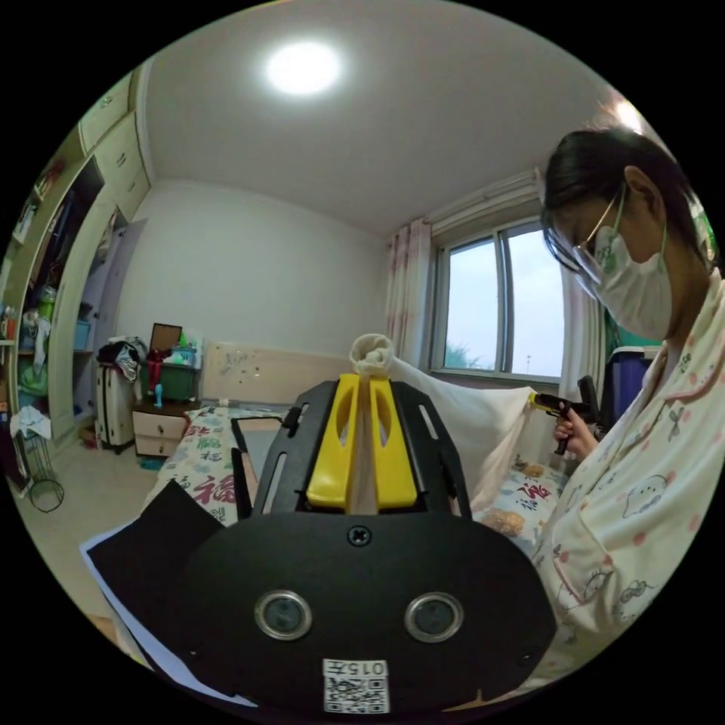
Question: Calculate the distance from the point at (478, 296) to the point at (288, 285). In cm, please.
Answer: 237.5 centimetres or so.

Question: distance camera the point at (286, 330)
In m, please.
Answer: Around 2.498 metres.

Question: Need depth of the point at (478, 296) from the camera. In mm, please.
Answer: Its depth is about 2291 millimetres.

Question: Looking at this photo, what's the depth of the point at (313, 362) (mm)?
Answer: About 2589 millimetres from the camera.

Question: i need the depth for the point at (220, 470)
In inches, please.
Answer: Somewhere near 34.5 inches.

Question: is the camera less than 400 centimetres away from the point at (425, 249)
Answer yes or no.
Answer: Yes.

